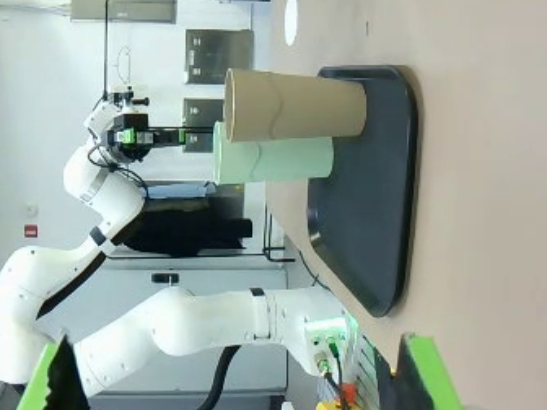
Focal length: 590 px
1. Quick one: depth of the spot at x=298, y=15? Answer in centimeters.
The spot at x=298, y=15 sits about 98.9 centimeters away.
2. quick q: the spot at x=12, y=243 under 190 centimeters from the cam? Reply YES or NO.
NO.
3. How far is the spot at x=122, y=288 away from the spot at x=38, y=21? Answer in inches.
84.7 inches or so.
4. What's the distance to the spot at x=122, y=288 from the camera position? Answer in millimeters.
Estimated at 4449 millimeters.
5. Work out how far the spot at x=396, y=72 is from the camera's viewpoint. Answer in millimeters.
About 560 millimeters.
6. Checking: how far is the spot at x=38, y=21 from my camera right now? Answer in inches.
Looks like 158.7 inches.
